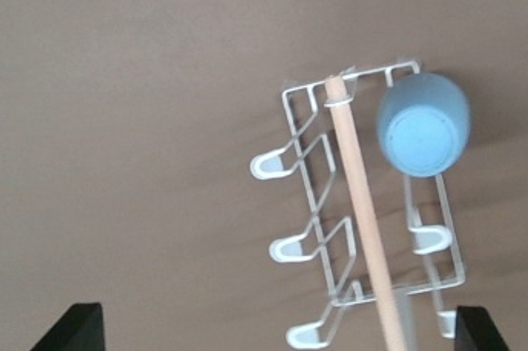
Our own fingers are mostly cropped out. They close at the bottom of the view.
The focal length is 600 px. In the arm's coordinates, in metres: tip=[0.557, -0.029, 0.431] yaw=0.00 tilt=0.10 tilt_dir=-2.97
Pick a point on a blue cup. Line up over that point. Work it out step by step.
Blue cup: pixel (422, 121)
Going straight down, the gripper lands at: (340, 166)
Gap right in the picture ≈ 0.058 m
Gap up in the picture ≈ 0.029 m
Picture right, in the arm's axes = (cos(yaw), sin(yaw)) = (cos(0.00), sin(0.00)) = (1.000, 0.000)
Picture up, in the arm's axes = (-sin(yaw), cos(yaw)) = (0.000, 1.000)
Move = gap right · picture right + gap up · picture up = 0.058 · (1.000, 0.000) + 0.029 · (0.000, 1.000) = (0.058, 0.029) m
Target = tip + move = (0.557, -0.029) + (0.058, 0.029) = (0.615, 0.000) m
Distance to move = √(0.058² + 0.029²) = 0.065 m
Lined up before moving (within 0.02 m)? 0.065 ≥ 0.02, so no
